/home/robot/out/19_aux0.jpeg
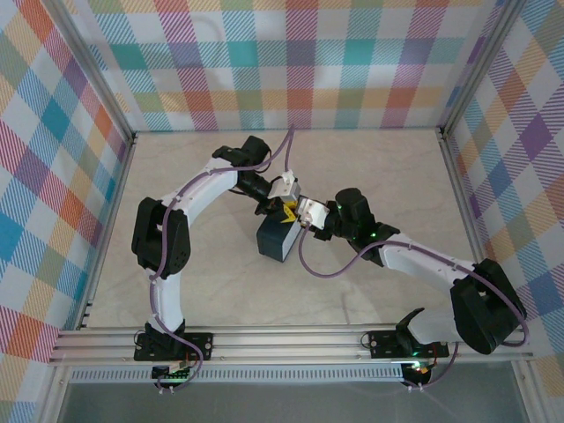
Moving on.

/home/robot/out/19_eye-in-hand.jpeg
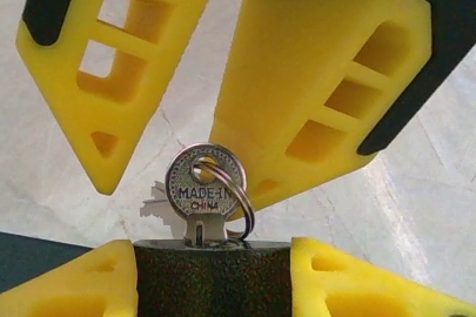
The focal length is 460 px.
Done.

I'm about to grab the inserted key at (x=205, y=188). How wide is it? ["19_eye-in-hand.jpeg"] The inserted key at (x=205, y=188) is approximately 1.5cm in width.
